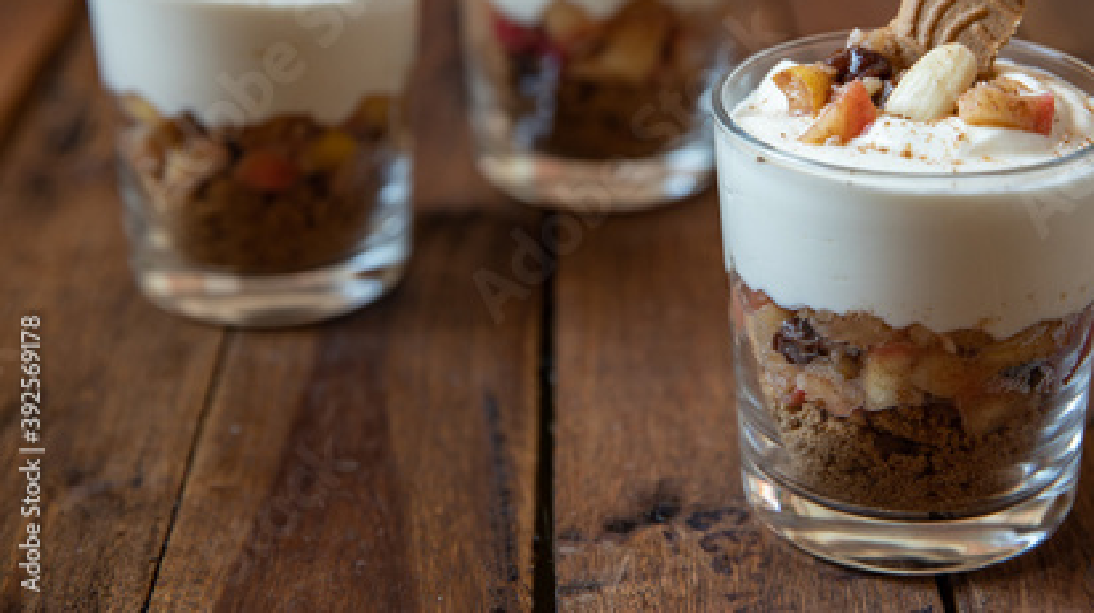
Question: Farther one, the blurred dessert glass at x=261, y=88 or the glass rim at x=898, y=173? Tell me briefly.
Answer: I think the blurred dessert glass.

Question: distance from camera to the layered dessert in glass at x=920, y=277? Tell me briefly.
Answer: Its depth is about 0.48 meters.

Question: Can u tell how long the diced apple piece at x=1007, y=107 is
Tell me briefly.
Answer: It measures roughly 0.02 meters.

